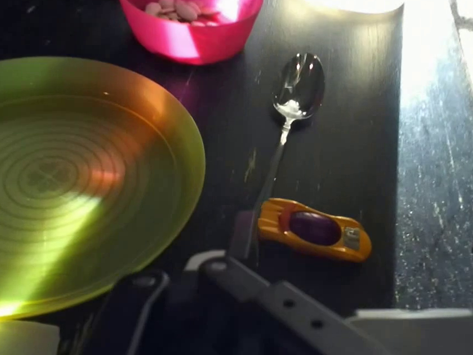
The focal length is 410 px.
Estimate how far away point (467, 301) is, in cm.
26.0
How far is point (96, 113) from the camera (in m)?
0.290
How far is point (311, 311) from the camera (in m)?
0.089
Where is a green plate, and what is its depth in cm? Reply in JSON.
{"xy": [49, 177], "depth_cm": 25.1}
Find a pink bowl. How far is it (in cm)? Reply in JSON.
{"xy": [192, 43], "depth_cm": 32.3}
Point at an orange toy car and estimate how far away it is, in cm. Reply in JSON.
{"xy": [315, 229], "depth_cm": 25.1}
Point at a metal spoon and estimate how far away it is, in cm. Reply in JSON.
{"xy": [283, 139], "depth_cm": 31.6}
